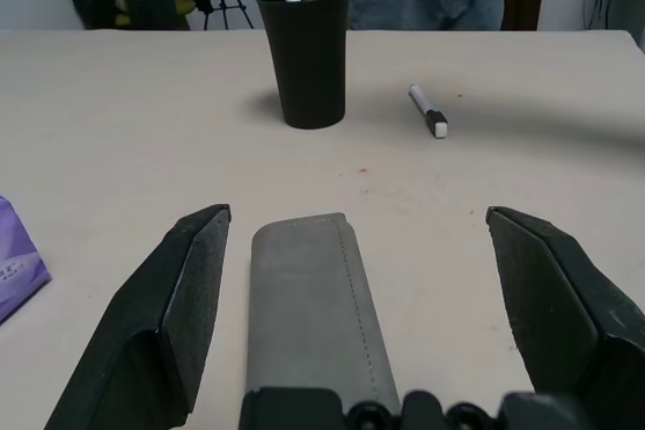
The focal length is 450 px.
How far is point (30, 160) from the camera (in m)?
0.416
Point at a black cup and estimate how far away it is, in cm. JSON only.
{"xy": [306, 31], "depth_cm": 36.4}
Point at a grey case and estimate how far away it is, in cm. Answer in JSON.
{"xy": [313, 327], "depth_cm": 19.1}
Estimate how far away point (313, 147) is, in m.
0.387
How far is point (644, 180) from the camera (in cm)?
30.4
